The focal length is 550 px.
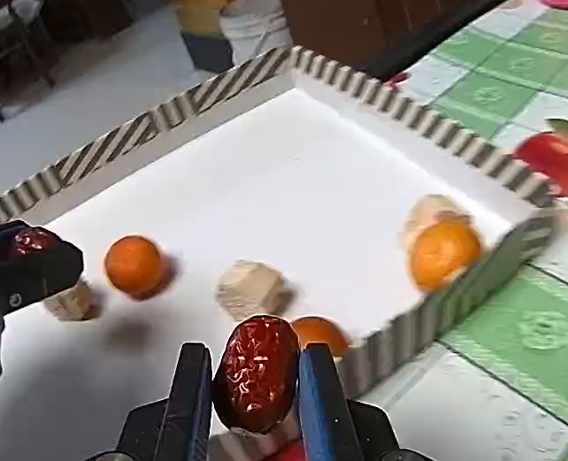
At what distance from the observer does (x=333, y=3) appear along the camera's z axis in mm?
1535

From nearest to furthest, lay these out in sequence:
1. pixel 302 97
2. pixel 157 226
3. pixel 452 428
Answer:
pixel 452 428, pixel 157 226, pixel 302 97

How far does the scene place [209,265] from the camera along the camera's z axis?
11.06 inches

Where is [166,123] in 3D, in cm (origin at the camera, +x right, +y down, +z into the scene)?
(-7.7, -7.1, 34.9)

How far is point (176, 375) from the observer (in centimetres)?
10.7

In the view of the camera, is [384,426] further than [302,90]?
No

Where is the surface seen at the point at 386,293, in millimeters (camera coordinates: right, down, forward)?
(46, 28, 242)

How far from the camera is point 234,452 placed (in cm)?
18.4

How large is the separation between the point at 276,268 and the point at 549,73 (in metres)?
0.249

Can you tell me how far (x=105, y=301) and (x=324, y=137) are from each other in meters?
0.164

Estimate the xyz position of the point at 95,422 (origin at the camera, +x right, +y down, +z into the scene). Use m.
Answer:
(-0.083, 0.087, 0.224)

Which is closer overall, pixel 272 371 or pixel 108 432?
pixel 272 371

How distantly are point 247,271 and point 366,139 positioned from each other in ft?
0.435

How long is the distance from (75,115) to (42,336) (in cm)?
255.0

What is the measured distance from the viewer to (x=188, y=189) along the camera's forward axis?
0.332 m

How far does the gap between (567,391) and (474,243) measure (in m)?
0.072

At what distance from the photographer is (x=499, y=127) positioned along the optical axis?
319mm

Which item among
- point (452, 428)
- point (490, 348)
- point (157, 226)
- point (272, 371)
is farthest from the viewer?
point (157, 226)

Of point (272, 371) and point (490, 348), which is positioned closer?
point (272, 371)

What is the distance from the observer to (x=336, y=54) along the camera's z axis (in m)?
1.692

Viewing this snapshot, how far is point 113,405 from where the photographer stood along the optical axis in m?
0.229

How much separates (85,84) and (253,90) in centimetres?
281.8

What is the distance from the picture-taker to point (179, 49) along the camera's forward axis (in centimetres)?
281.4
